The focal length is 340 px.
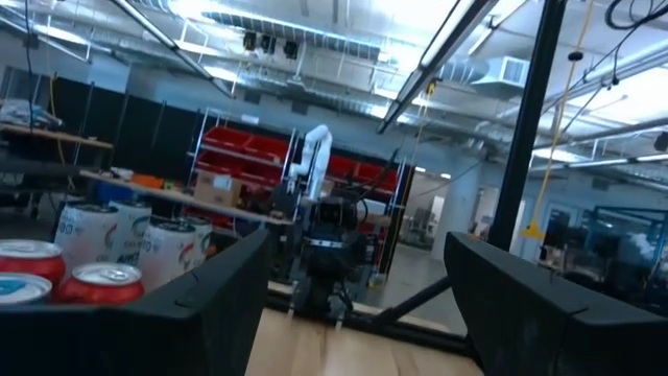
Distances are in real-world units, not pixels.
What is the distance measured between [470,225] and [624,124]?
223.7cm

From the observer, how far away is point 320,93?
4870mm

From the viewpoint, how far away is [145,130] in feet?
13.285

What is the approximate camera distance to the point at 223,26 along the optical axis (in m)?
4.201

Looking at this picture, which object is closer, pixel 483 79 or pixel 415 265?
pixel 483 79

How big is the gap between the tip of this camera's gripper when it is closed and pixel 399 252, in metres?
4.948

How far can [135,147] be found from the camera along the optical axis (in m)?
4.003

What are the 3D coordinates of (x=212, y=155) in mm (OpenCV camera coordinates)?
(-1485, -436, 4038)

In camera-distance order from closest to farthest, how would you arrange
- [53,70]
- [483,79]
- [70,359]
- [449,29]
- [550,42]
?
[70,359] → [550,42] → [449,29] → [483,79] → [53,70]

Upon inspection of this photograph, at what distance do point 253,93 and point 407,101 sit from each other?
7.334ft

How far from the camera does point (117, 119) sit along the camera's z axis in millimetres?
4024

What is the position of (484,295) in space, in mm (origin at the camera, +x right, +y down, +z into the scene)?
(38, 27, 86)

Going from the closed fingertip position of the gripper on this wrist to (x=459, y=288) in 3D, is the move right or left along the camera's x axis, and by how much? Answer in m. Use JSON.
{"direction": "right", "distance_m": 0.026}

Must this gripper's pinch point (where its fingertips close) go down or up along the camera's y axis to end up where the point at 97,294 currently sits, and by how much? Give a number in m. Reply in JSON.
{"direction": "down", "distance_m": 0.065}

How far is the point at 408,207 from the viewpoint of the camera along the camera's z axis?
493.1 centimetres

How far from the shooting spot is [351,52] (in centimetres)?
407.2

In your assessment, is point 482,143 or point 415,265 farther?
point 482,143

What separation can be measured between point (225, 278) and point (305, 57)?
15.949 feet

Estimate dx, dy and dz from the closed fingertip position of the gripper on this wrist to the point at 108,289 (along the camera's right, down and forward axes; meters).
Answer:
(-0.201, 0.063, 0.171)

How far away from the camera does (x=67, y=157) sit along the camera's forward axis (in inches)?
140.91

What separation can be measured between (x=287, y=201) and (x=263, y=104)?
237.1cm

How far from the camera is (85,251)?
1.265 feet

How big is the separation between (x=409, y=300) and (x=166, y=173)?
3909 mm

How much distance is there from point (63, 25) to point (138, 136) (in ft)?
6.260

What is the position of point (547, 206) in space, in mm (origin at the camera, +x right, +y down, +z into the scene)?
(3037, 212, 4826)

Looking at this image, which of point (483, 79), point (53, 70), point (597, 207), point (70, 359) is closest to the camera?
point (70, 359)

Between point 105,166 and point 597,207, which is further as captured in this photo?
point 597,207
